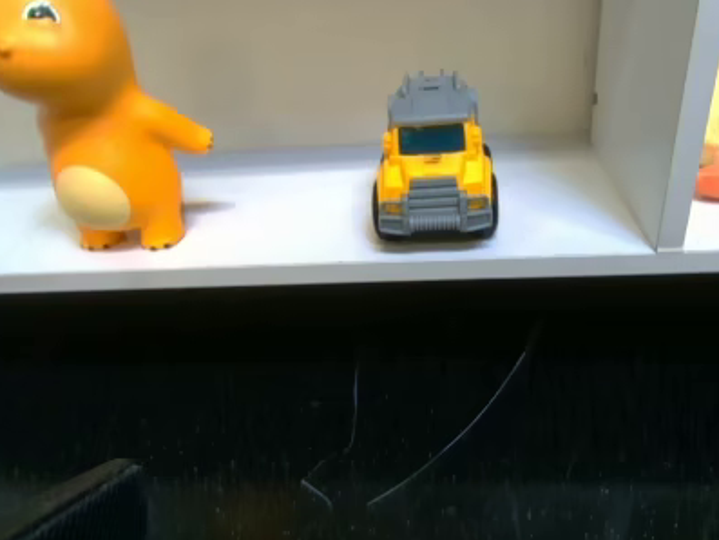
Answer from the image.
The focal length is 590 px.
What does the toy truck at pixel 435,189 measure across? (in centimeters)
roughly 5.2 cm
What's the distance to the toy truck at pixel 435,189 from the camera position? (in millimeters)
I'd estimate 279 mm.
